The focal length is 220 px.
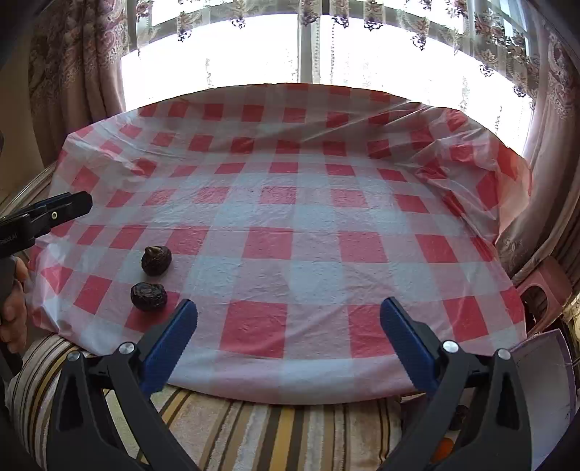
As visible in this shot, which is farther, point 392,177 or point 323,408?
point 392,177

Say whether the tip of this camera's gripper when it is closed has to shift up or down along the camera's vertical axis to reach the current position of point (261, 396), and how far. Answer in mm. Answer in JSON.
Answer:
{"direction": "down", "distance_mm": 88}

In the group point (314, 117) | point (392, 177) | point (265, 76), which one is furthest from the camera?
point (265, 76)

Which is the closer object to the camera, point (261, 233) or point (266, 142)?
point (261, 233)

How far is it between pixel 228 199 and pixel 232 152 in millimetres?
222

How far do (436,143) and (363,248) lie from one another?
30.5 centimetres

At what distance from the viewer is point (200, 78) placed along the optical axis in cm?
53.2

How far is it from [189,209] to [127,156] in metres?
0.299

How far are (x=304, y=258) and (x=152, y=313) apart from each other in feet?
0.589

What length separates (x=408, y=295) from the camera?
208 millimetres

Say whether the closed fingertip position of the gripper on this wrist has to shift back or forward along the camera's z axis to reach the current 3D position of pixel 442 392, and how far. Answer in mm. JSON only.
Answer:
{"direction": "back", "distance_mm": 88}

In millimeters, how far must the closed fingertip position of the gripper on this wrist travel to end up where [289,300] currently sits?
84

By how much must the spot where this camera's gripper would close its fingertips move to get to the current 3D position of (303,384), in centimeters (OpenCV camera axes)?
(1.0, 7.7, 1.8)

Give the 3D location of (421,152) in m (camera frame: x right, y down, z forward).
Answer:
(0.289, -0.187, 0.401)

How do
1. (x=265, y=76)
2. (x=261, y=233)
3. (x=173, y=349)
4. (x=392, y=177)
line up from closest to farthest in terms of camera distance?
(x=173, y=349)
(x=261, y=233)
(x=392, y=177)
(x=265, y=76)

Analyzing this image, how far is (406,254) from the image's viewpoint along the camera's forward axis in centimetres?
25.3

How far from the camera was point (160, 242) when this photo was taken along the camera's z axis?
0.272 meters

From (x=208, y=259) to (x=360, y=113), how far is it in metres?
0.517

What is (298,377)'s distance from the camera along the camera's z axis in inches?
5.96

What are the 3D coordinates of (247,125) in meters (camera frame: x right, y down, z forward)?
(-0.108, -0.294, 0.524)

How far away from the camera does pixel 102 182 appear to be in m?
0.358

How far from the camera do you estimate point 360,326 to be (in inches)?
7.32

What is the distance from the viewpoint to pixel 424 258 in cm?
24.6

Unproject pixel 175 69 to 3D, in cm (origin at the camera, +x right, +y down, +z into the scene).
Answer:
(-37.7, -55.7, 50.7)

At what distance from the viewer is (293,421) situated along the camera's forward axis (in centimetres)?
12.9

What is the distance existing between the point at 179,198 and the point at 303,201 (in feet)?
0.714

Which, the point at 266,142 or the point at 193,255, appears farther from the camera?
the point at 266,142
